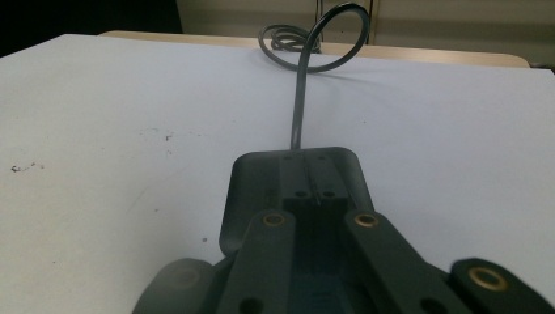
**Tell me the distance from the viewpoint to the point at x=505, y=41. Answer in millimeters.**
1119

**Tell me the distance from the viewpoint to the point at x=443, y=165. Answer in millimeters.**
205

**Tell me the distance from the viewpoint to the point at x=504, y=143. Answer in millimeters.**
216

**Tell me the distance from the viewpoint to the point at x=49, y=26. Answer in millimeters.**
858

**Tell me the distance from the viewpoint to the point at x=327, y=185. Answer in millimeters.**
87

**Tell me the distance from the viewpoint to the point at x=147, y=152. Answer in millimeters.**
245

